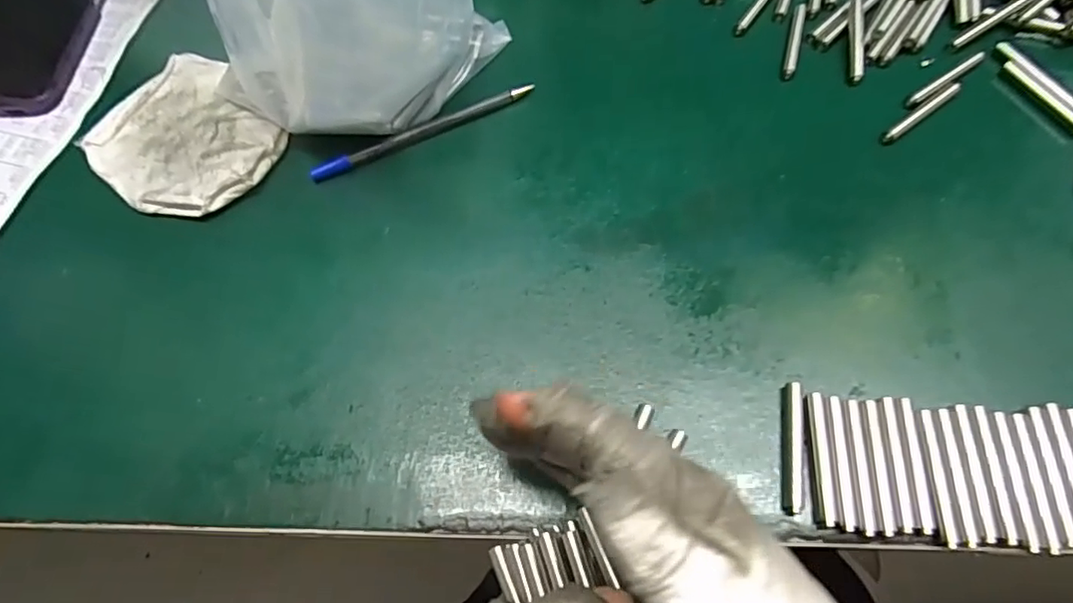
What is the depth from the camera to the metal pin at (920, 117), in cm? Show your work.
Edge pixels: (881, 143), (960, 83)
True span across the view: about 5.7 cm
Apparent span = sqrt((960 - 881)^2 + (143 - 83)^2) = 99 px
Focal length: about 600 px
Depth = focal length * true span / apparent span = 600 * 5.7 / 99 = 34.5 cm
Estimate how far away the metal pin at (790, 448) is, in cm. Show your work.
Edge pixels: (792, 382), (791, 515)
True span across the view: about 6.1 cm
Apparent span = sqrt((792 - 791)^2 + (515 - 382)^2) = 133 px
Depth = focal length * true span / apparent span = 600 * 6.1 / 133 = 27.5 cm
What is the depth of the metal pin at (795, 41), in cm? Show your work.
Edge pixels: (800, 3), (787, 79)
True span across the view: about 4.8 cm
Apparent span = sqrt((800 - 787)^2 + (79 - 3)^2) = 77 px
Depth = focal length * true span / apparent span = 600 * 4.8 / 77 = 37.4 cm
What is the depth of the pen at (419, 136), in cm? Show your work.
Edge pixels: (311, 178), (534, 86)
True span across the view: about 14.6 cm
Apparent span = sqrt((534 - 311)^2 + (178 - 86)^2) = 241 px
Depth = focal length * true span / apparent span = 600 * 14.6 / 241 = 36.3 cm
